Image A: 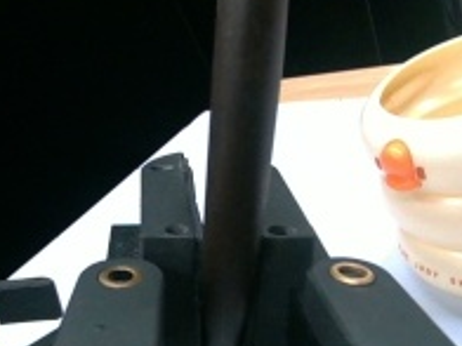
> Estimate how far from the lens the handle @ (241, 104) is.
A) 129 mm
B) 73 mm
B
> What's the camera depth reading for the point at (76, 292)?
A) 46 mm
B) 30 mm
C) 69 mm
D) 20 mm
C
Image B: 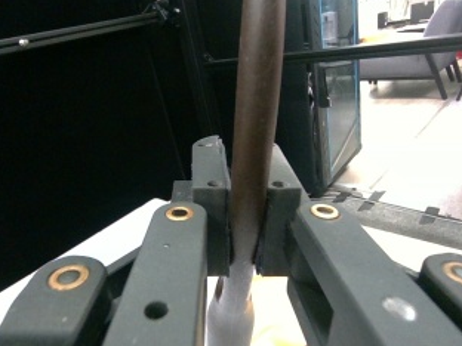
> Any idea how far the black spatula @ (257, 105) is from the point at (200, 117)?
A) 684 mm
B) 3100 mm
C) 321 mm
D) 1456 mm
D
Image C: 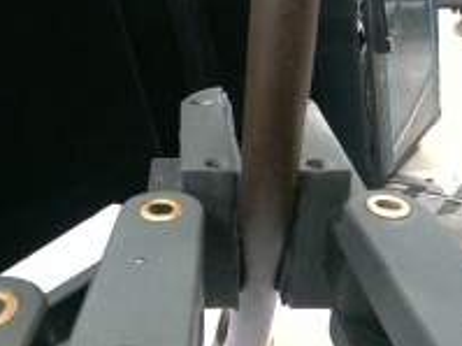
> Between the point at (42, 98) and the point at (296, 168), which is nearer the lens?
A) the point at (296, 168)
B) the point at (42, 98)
A
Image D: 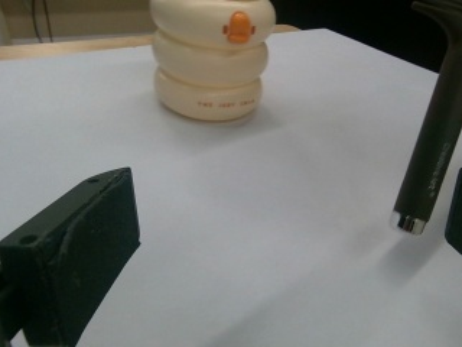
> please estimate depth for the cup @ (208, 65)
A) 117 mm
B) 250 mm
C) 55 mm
B
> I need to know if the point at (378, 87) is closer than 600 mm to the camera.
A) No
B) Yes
B
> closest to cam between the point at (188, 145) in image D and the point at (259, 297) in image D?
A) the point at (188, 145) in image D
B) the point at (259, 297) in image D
B
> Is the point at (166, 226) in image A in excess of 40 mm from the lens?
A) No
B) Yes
B
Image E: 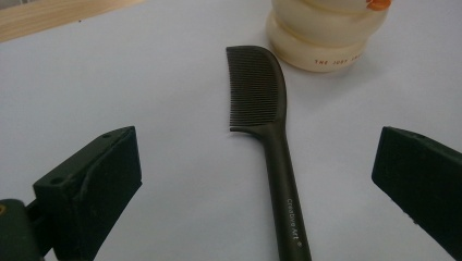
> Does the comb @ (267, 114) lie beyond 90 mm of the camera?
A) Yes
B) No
A
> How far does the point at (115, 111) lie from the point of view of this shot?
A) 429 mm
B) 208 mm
B
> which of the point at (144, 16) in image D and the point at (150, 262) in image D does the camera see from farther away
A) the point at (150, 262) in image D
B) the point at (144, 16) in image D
B
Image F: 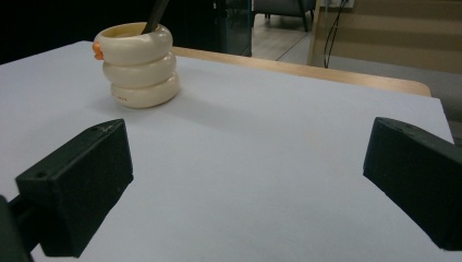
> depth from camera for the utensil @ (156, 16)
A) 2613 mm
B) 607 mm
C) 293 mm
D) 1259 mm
C
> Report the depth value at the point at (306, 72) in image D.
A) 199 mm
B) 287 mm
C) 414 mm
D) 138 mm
C
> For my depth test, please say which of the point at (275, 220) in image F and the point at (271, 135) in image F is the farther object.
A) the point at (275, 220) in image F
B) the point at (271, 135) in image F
B
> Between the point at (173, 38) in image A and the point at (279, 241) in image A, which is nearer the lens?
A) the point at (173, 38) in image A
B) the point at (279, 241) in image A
B
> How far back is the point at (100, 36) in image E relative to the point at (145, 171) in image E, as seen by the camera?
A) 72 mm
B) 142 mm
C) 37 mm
A
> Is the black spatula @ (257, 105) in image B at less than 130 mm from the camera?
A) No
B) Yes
B
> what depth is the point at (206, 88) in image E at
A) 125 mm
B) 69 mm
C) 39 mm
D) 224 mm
D
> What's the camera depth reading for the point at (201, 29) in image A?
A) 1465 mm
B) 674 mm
A
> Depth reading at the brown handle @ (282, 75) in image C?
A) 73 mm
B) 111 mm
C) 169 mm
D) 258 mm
A
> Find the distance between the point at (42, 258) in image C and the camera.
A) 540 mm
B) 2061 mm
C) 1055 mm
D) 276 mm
A
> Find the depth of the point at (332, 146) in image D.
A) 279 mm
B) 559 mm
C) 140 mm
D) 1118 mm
A
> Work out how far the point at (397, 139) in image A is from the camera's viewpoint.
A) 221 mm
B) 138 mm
A
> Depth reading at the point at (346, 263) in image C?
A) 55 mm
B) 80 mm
B
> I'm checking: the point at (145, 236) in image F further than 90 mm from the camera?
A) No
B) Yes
B
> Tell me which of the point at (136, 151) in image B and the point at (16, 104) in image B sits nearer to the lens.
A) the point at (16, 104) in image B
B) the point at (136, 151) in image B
A
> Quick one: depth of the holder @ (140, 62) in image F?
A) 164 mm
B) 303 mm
B
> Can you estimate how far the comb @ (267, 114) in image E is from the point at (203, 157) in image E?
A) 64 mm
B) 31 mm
A
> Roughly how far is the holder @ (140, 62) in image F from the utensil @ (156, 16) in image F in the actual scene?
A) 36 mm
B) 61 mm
B
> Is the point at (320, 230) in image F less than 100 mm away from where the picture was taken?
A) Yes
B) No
B
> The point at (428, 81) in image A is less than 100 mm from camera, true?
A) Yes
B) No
B
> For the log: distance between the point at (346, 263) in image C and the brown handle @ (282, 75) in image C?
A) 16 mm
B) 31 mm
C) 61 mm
B
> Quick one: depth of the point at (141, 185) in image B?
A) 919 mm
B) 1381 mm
B
